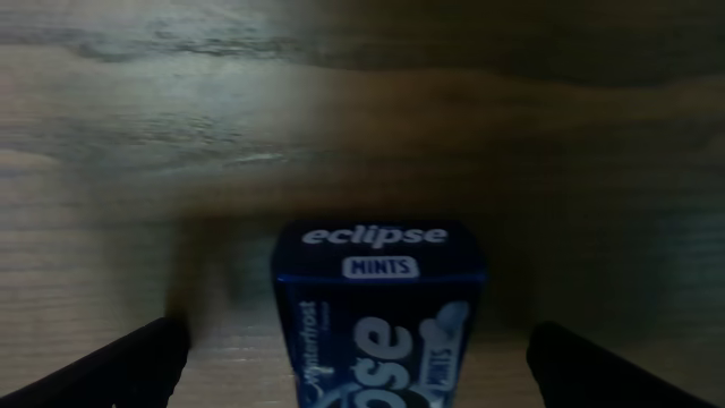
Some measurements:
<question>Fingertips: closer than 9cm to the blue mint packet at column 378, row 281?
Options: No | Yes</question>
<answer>Yes</answer>
